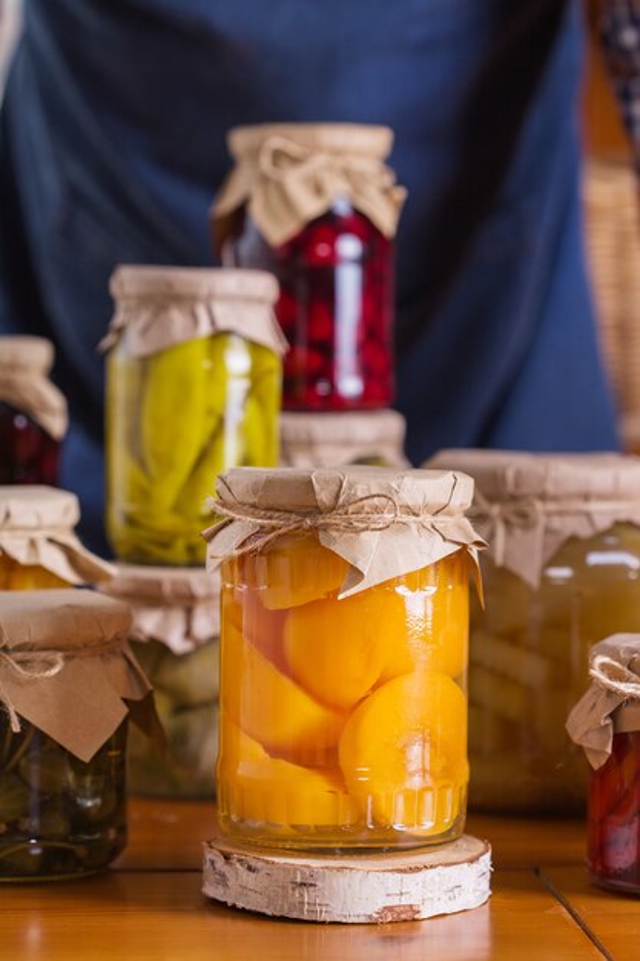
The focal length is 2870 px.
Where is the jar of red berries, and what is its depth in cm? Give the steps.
Position in the image: (320, 252)
Edges: (292, 126), (350, 409)
Span in the image = sqrt((350 - 292)**2 + (409 - 126)**2) = 289 px
True span ~ 15.6 cm
Distance = focal length * true span / span in the image = 2870 * 15.6 / 289 = 154.9 cm
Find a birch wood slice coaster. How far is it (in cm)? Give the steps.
Position in the image: (350, 883)
Edges: (203, 880), (488, 883)
Span in the image = sqrt((488 - 203)**2 + (883 - 880)**2) = 285 px
True span ~ 11.5 cm
Distance = focal length * true span / span in the image = 2870 * 11.5 / 285 = 115.8 cm
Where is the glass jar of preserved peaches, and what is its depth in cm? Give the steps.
Position in the image: (344, 657)
Edges: (341, 848), (347, 467)
Span in the image = sqrt((347 - 341)**2 + (848 - 467)**2) = 381 px
True span ~ 15.3 cm
Distance = focal length * true span / span in the image = 2870 * 15.3 / 381 = 115.3 cm
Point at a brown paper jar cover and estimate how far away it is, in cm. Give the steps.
Position in the image: (349, 515)
Edges: (214, 508), (471, 527)
Span in the image = sqrt((471 - 214)**2 + (527 - 508)**2) = 258 px
True span ~ 10.3 cm
Distance = focal length * true span / span in the image = 2870 * 10.3 / 258 = 114.6 cm
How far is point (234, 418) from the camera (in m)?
1.421
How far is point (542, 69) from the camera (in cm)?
181.7
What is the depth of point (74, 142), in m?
1.857
